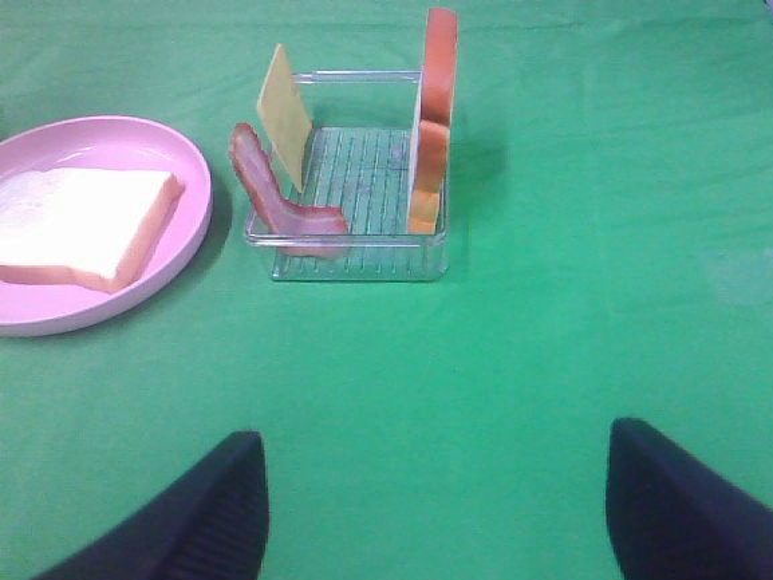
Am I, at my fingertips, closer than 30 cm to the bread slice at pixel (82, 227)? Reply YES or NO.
NO
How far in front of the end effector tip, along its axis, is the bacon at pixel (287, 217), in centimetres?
36.2
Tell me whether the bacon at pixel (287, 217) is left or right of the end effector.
left
